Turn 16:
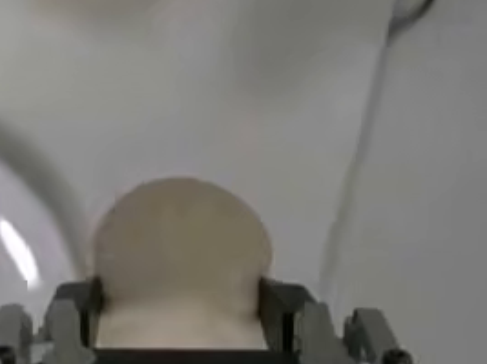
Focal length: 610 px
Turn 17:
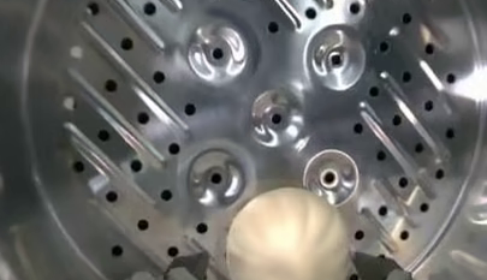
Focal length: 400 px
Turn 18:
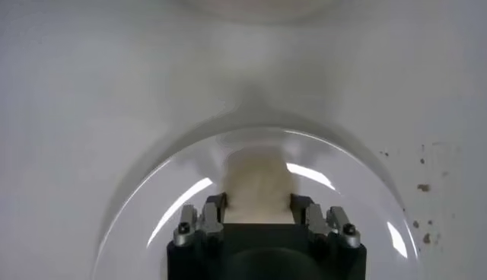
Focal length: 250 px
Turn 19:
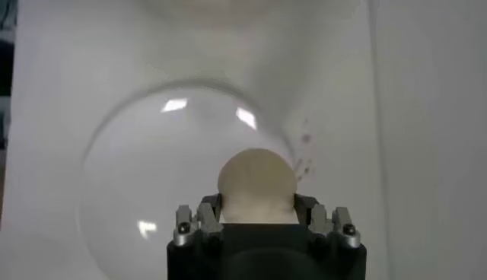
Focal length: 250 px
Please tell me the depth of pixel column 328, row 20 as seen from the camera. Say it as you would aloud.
four hundred sixty-eight millimetres
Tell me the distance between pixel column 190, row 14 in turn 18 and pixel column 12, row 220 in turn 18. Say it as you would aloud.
two hundred sixty-five millimetres
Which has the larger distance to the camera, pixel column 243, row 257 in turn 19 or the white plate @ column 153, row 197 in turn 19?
the white plate @ column 153, row 197 in turn 19
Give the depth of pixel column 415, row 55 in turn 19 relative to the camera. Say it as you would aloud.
three hundred eighty-five millimetres
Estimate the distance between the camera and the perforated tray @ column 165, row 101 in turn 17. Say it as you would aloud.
two hundred thirty-six millimetres
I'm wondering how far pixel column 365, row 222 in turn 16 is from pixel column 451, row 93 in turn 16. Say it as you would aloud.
one hundred fifty-five millimetres
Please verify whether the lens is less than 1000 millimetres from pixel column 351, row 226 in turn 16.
yes
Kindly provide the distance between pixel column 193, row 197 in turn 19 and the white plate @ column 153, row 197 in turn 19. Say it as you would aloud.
fifty-eight millimetres
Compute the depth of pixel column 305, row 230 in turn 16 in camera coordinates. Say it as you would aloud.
five hundred thirty-seven millimetres
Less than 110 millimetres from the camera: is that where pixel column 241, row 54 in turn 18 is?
no
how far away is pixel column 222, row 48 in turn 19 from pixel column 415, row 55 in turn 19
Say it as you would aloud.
three hundred three millimetres
